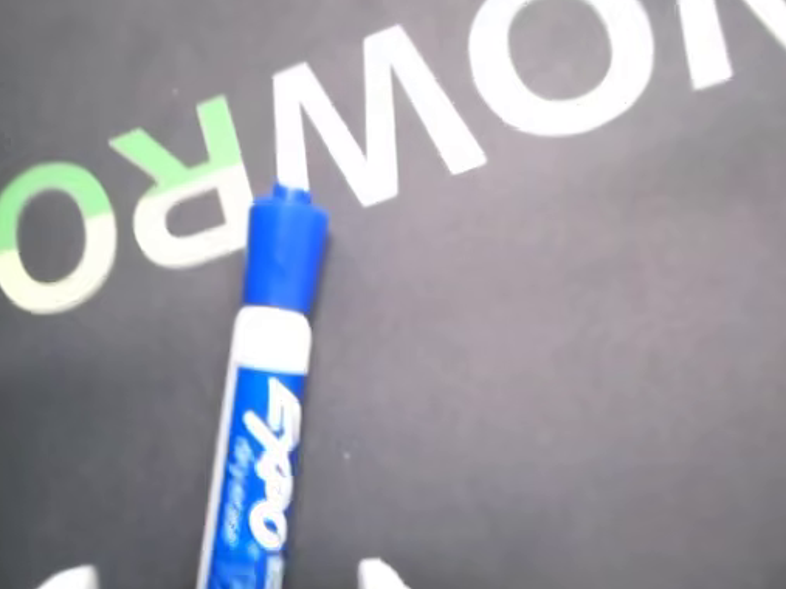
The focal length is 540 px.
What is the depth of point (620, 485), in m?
0.112
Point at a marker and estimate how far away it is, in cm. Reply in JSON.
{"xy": [247, 527], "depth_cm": 10.9}
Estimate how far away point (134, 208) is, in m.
0.138
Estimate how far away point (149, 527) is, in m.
0.131
